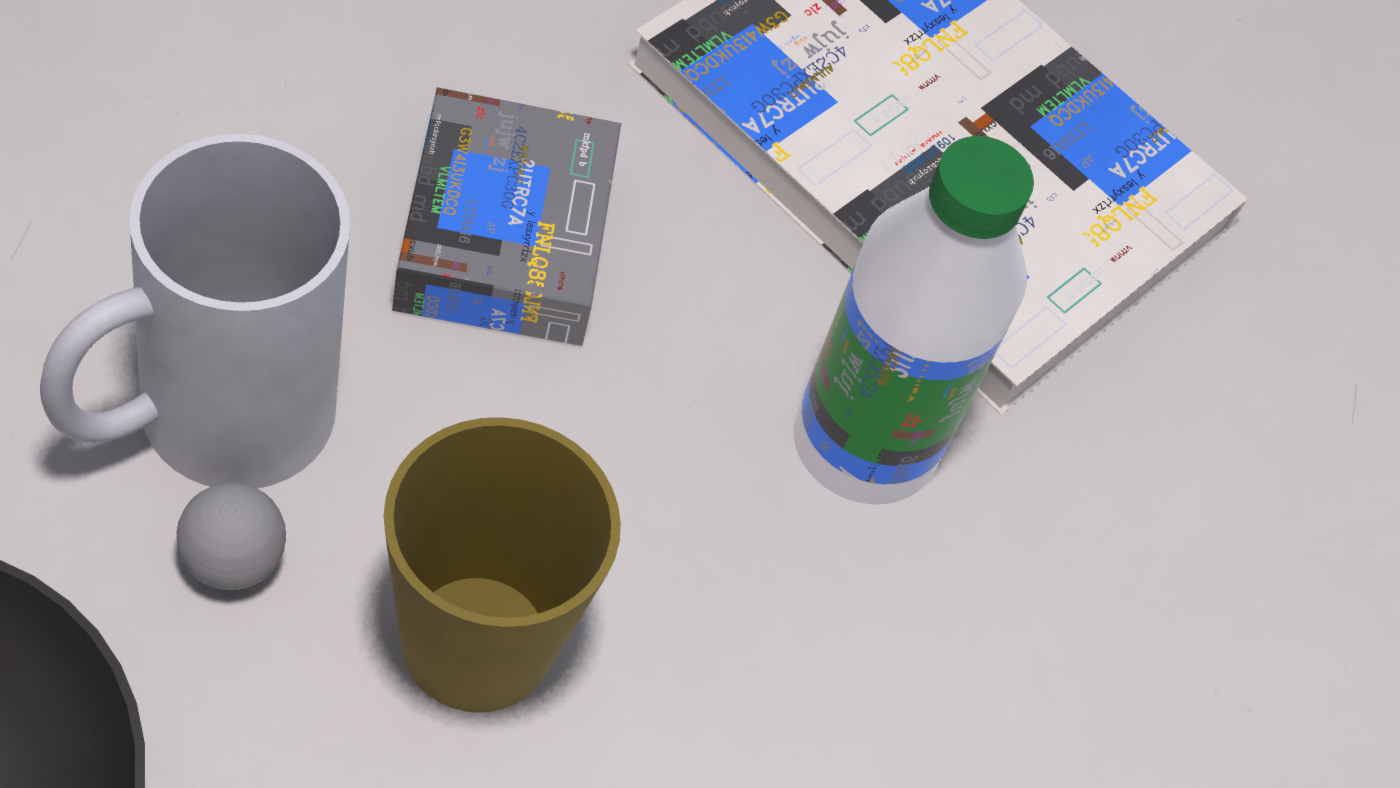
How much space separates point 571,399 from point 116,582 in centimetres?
17.3

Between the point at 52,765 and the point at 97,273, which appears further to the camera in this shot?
the point at 97,273

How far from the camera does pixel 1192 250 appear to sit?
0.93 meters

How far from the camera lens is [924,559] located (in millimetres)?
835

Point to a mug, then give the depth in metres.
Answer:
(213, 354), 0.730 metres

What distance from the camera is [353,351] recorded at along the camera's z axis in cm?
83.9

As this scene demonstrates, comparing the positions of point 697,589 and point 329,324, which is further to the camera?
point 697,589

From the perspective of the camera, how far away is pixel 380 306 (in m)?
0.85

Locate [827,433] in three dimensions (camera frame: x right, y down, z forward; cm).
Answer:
(4.5, 1.4, 82.1)

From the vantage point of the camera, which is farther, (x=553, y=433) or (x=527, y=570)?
(x=527, y=570)

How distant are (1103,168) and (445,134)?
0.842ft

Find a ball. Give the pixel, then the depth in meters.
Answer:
(231, 536), 0.756 meters

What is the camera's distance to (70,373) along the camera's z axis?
2.385 feet

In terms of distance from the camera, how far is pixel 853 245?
0.89 meters

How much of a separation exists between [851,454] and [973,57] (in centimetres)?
20.1

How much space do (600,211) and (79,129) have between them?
0.20 m

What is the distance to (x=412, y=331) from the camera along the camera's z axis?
84.8cm

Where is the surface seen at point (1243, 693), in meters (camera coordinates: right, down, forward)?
(0.192, 0.106, 0.828)

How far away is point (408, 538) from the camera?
74.5cm
